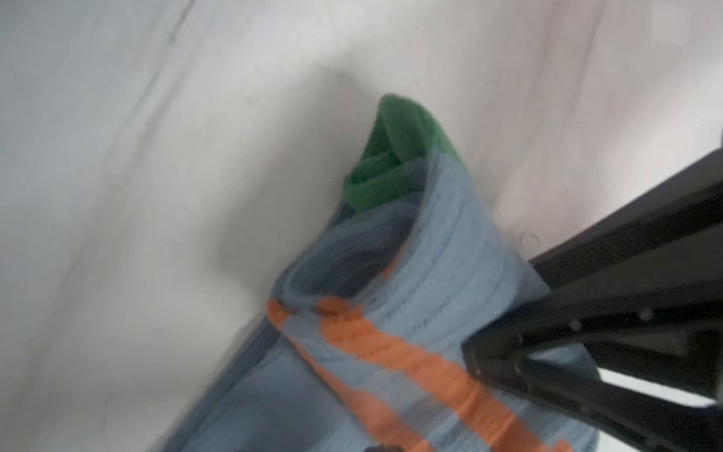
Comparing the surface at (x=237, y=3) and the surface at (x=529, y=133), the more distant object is the surface at (x=529, y=133).
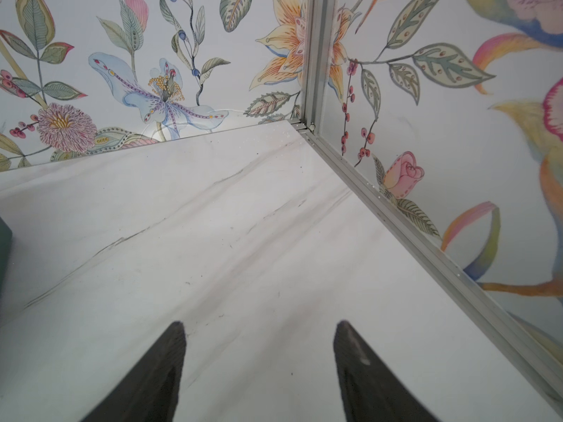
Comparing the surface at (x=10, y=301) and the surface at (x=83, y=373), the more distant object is the surface at (x=10, y=301).
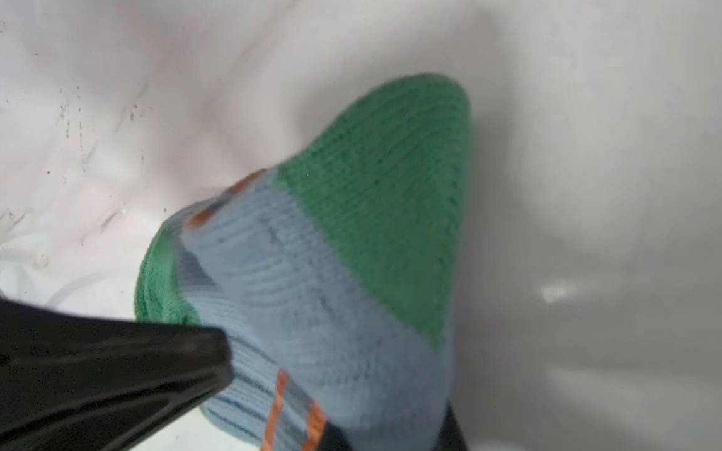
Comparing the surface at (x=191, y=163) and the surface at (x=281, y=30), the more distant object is the surface at (x=191, y=163).
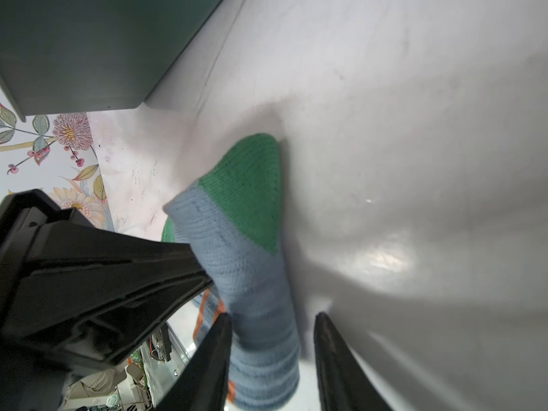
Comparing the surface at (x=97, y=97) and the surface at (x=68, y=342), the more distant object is the surface at (x=97, y=97).
